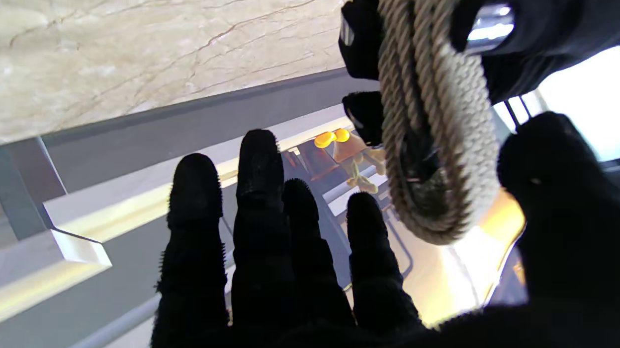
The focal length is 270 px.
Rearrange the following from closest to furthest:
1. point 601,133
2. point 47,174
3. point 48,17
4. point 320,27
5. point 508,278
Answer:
point 48,17 → point 47,174 → point 320,27 → point 508,278 → point 601,133

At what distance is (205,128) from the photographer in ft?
1.427

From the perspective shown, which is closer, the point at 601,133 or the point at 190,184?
the point at 190,184

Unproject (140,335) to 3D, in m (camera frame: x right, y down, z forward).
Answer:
(-0.189, 0.181, 0.303)

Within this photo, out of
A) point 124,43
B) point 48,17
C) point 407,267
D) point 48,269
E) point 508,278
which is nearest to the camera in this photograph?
point 48,17

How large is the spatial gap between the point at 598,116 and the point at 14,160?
4.666 metres

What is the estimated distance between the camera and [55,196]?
0.314 metres

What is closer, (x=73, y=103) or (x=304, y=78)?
(x=73, y=103)

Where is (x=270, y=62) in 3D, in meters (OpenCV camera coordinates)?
(-0.065, -0.185, 0.449)

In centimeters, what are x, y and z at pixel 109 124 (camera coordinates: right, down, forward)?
(-27.3, -6.7, 36.9)

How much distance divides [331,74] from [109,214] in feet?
1.721

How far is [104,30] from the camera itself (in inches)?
9.08

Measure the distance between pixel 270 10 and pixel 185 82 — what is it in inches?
6.05

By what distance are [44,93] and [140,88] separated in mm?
93

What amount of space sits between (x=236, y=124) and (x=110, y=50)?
0.725 ft

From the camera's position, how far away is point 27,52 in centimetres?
21.4

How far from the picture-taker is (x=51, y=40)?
216 millimetres

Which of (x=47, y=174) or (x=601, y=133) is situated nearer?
(x=47, y=174)

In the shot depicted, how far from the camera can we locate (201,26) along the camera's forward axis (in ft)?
0.938

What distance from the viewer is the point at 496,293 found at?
0.644 m

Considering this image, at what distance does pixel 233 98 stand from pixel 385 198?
1.178ft

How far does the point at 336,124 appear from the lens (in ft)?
1.908

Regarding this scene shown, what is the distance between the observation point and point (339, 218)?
0.485 m
